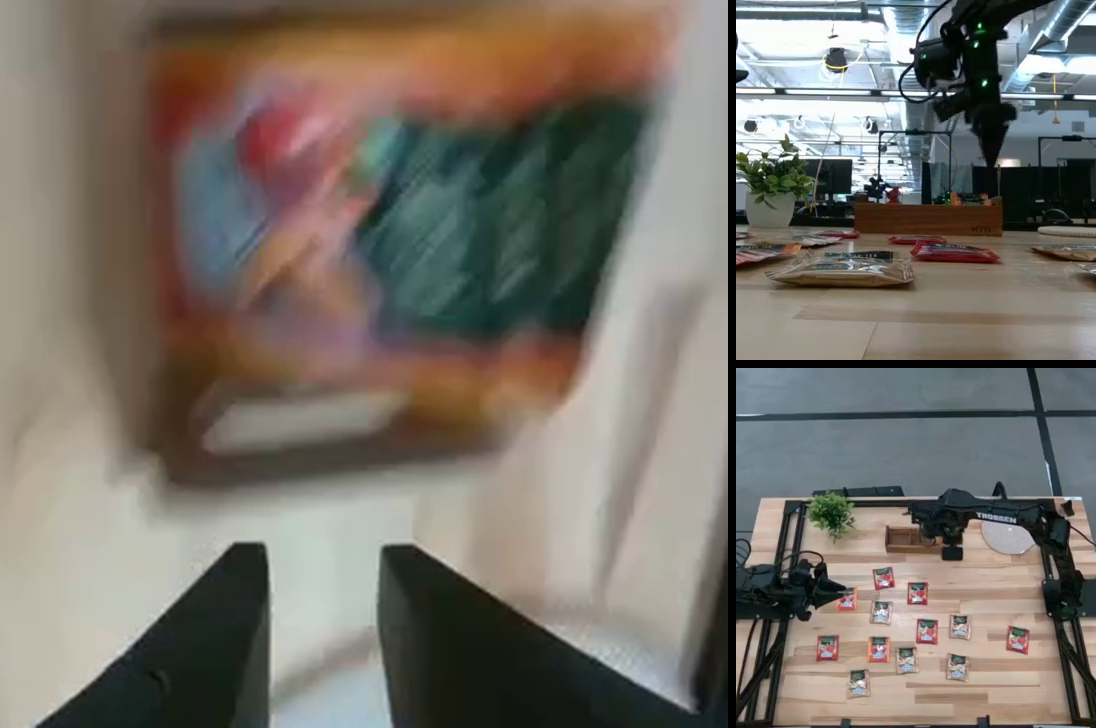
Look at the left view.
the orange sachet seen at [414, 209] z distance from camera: 6.4 inches.
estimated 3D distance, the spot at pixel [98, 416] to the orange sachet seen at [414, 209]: 3.8 inches.
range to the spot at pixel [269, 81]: 6.0 inches.
